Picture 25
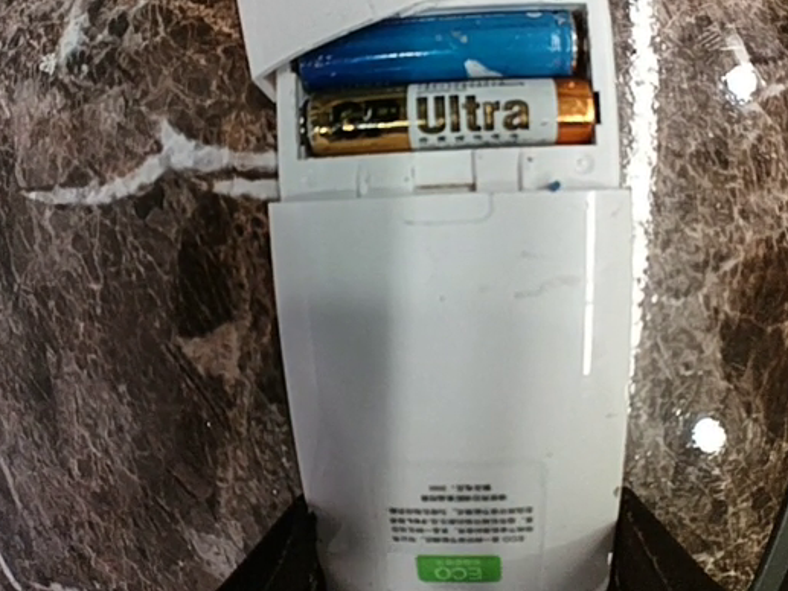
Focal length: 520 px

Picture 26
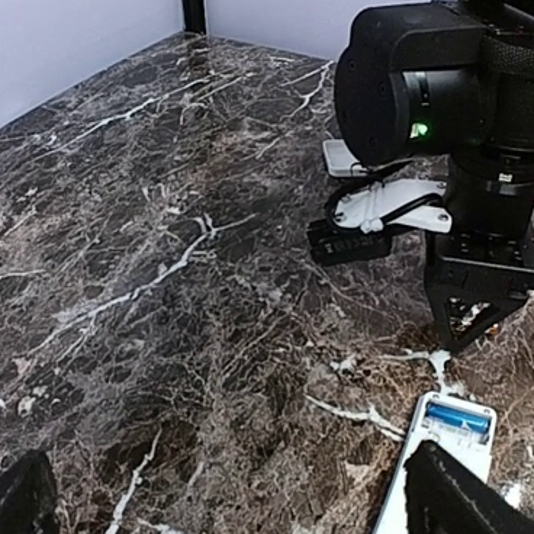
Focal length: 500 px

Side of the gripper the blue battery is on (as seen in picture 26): right
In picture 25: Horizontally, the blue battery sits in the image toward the right.
